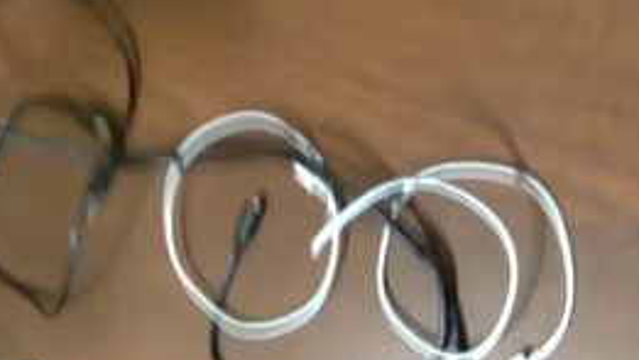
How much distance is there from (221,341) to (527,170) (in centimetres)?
21.7

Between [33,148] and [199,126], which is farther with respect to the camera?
[33,148]

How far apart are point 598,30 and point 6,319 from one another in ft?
1.506

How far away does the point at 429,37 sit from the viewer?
438mm

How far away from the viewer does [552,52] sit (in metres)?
0.404

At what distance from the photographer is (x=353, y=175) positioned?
458mm

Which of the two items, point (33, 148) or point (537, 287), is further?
point (33, 148)

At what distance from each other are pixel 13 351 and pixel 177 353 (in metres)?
0.153

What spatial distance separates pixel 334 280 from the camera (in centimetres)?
46.1

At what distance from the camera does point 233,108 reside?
502 millimetres

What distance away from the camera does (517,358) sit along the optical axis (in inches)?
15.95

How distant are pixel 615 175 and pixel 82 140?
36.3 cm

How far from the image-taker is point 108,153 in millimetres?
552

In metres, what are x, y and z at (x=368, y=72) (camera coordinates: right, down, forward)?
(0.029, -0.062, 0.456)

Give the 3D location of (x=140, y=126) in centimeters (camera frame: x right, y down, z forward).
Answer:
(-12.0, -3.7, 54.0)

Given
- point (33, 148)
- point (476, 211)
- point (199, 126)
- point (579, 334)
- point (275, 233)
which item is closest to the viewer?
point (579, 334)

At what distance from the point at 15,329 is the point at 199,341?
6.64 inches

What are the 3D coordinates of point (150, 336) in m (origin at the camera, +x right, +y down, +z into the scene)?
(-0.110, 0.102, 0.526)

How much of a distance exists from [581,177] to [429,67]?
102 mm

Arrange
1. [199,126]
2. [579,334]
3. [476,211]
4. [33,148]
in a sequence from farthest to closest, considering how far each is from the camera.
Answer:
1. [33,148]
2. [199,126]
3. [476,211]
4. [579,334]

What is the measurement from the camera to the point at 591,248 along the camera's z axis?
1.279 ft

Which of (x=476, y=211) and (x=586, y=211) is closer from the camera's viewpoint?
(x=586, y=211)

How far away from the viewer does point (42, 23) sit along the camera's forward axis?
0.594m
